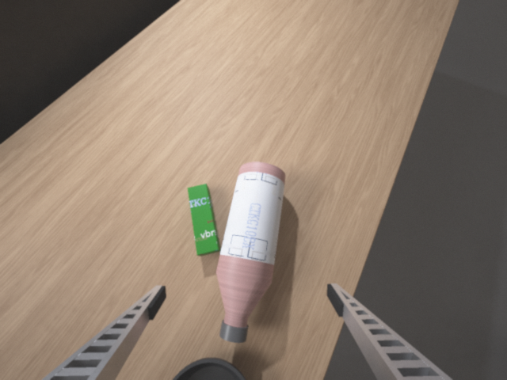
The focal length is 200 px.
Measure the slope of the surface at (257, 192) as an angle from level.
1 degree
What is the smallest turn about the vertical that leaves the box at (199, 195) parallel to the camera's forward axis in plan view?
15 degrees
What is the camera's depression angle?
69 degrees
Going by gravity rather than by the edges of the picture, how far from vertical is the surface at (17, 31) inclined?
0 degrees
